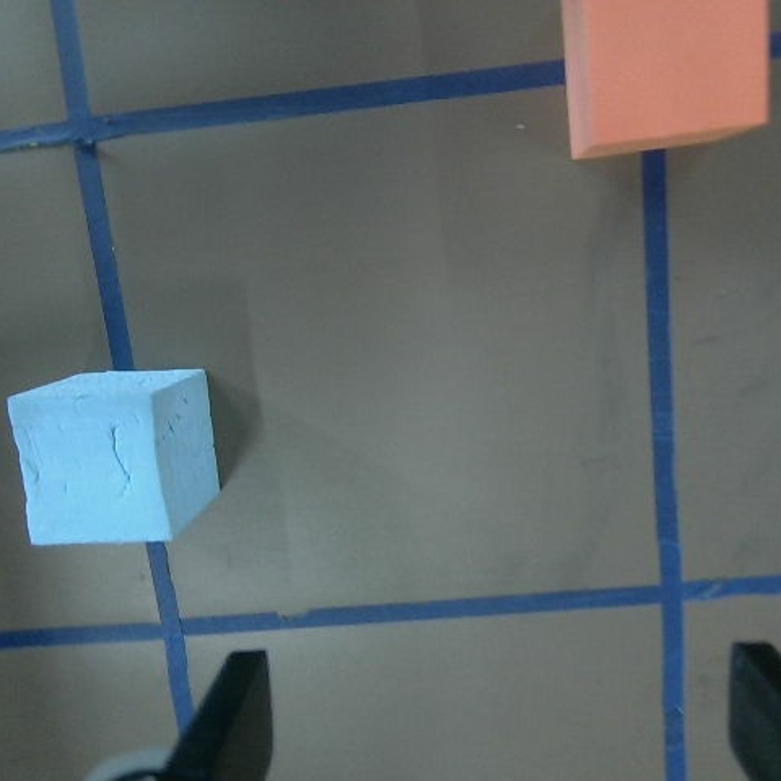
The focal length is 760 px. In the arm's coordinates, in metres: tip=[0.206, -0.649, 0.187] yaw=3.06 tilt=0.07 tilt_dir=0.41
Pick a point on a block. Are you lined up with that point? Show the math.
Block: at (116, 448)
Spot straight below the gripper: (490, 458)
Gap right in the image ≈ -0.144 m
Gap up in the image ≈ 0.019 m
Image right, in the arm's axes = (cos(yaw), sin(yaw)) = (cos(3.06), sin(3.06)) = (-0.997, 0.082)
Image up, in the arm's axes = (-sin(yaw), cos(yaw)) = (-0.082, -0.997)
Move = gap right * image right + gap up * image up = -0.144 * (-0.997, 0.082) + 0.019 * (-0.082, -0.997) = (0.142, -0.031) m
Goal = tip + move = (0.206, -0.649) + (0.142, -0.031) = (0.348, -0.680) m
Length of the move = sqrt(0.142^2 + (-0.031)^2) = 0.145 m
Lined up (within 0.02 m)? 0.145 >= 0.02, so no
